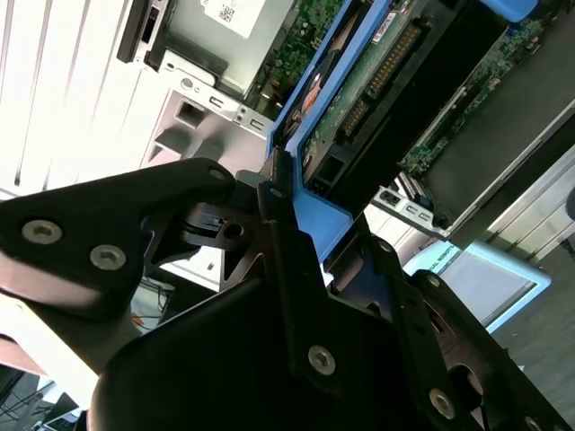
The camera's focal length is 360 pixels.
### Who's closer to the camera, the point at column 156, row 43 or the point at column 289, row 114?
The point at column 289, row 114, by the look of it.

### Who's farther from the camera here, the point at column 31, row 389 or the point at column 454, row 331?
The point at column 31, row 389 is the farther one.

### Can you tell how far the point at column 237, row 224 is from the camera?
I'd say 11.2 centimeters.

